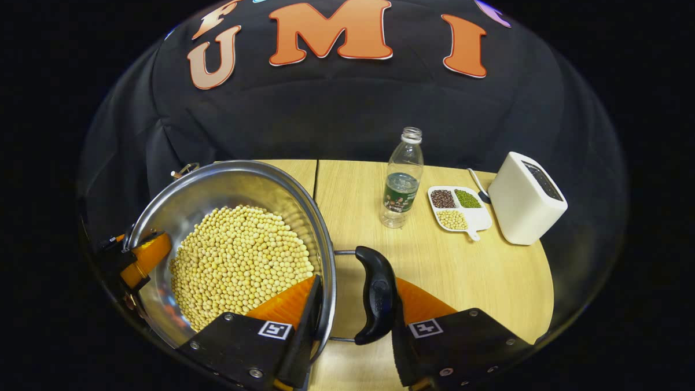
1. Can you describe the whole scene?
A metal pot with a black handle holds many pale yellow beans, with dark and orange gripper parts in the foreground. To its right are a clear bottle, a small divided dish and a white boxy object. Dark fabric with large, mostly orange letters hangs behind them.
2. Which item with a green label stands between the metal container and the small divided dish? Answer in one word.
Bottle
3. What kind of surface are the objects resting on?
A light wooden table
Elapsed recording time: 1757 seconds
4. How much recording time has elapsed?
The elapsed recording time is 1757 seconds.
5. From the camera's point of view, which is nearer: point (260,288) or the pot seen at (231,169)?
Point (260,288)
